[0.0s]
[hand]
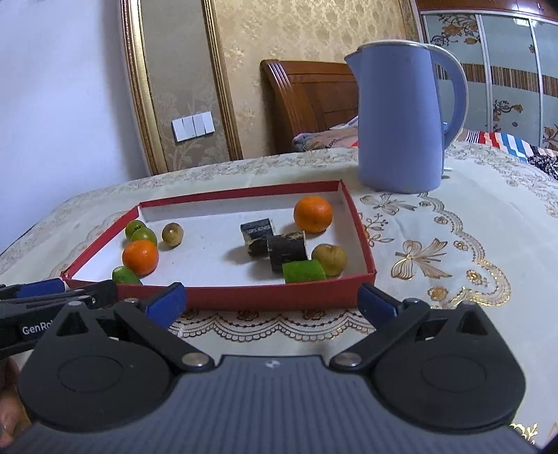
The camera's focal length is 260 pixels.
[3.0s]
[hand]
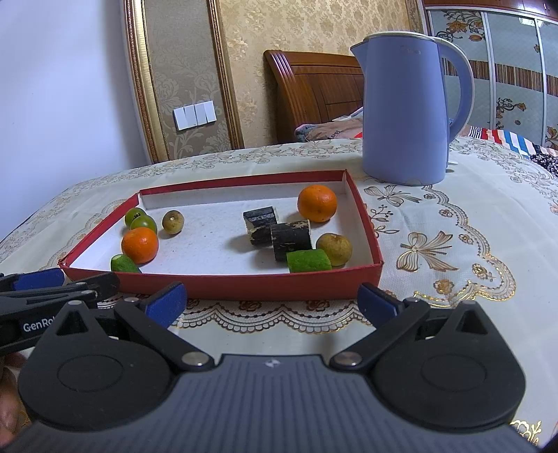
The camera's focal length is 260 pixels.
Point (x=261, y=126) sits 120.4 centimeters from the camera.
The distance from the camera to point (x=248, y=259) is 24.4 centimeters.
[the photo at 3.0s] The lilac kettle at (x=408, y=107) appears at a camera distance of 30.4 centimeters.
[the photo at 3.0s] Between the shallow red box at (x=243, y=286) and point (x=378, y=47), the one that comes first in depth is the shallow red box at (x=243, y=286).
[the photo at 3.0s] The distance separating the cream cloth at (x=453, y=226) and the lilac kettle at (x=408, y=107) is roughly 17.9 centimeters.
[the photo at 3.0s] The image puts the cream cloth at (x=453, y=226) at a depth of 23.7 centimeters.
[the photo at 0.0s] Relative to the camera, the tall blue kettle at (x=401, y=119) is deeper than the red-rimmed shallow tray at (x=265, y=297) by 13.3 centimeters.
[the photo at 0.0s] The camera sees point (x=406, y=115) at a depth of 31.2 centimeters.
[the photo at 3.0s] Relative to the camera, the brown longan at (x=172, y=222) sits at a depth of 29.6 centimeters.
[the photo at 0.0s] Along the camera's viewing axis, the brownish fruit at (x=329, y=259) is 21.0 centimeters out.
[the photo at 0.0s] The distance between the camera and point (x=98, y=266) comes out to 28.2 centimeters.
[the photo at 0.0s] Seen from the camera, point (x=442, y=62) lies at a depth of 28.9 centimeters.
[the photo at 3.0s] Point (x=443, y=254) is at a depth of 20.4 centimeters.
